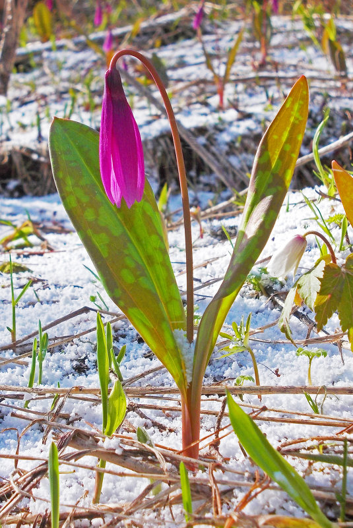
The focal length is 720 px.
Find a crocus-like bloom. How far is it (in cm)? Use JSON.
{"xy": [120, 146], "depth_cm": 25.2}
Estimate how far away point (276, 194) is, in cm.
26.3
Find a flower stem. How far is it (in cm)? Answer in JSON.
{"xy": [181, 180], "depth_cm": 26.2}
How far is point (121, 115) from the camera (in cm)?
25.1
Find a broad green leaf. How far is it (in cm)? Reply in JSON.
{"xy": [256, 216], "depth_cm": 26.5}
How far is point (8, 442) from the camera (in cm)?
28.6
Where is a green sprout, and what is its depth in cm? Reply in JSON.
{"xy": [111, 400], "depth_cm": 24.6}
